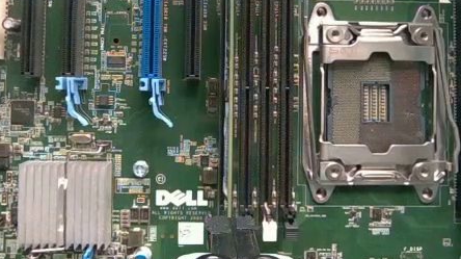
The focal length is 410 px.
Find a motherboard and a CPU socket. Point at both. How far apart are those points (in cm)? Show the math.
Motherboard: pixel (231, 24), depth ≈ 18.5 cm
CPU socket: pixel (376, 103), depth ≈ 21.2 cm
Offset in the image plane ≈ 8.6 cm
Depth offset = 21.2 − 18.5 = 2.7 cm
Distance = √(offset in the image plane² + depth offset²) = √(8.6² + 2.7²) = 9.0 cm
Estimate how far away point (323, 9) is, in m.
0.21
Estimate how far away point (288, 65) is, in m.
0.21
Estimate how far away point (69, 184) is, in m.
0.20
